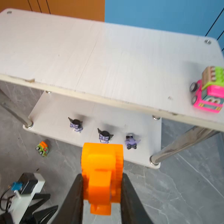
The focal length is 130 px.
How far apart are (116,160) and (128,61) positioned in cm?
18.3

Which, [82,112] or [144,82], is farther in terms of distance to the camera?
[82,112]

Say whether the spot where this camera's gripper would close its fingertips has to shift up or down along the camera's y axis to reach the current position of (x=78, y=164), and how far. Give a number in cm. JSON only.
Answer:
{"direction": "down", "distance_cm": 13.4}

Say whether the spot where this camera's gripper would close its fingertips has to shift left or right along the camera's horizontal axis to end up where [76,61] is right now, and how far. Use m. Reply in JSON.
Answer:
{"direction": "left", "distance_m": 0.055}

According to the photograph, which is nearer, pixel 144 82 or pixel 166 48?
pixel 144 82

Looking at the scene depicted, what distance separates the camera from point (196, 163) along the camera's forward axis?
0.500m

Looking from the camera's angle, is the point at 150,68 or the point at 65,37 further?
the point at 65,37

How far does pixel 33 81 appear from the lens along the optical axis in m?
0.187

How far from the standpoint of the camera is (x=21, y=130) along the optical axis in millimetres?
501

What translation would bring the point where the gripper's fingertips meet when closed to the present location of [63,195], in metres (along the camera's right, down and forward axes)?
(-0.155, 0.211, 0.316)

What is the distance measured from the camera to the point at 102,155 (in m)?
0.073

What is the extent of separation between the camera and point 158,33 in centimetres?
27.3

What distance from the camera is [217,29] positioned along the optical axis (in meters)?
0.388

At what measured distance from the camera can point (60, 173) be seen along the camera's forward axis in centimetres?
44.1

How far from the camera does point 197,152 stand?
20.49 inches

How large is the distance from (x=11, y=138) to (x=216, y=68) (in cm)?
64.5

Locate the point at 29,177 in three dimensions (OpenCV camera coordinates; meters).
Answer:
(-0.181, 0.133, 0.264)

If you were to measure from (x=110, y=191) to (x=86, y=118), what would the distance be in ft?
1.364

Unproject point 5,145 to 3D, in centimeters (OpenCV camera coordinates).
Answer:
(-42.5, 12.3, 46.8)

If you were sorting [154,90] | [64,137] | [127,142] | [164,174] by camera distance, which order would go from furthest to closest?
[164,174] > [64,137] > [127,142] > [154,90]

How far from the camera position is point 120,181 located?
0.264 feet

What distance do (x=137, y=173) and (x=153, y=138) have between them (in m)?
0.129

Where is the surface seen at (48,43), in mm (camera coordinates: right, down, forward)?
(-126, -127, 236)

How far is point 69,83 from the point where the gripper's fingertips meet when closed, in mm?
142

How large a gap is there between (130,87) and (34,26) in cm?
25.7

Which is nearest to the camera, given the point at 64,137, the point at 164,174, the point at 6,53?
the point at 6,53

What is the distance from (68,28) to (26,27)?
0.094m
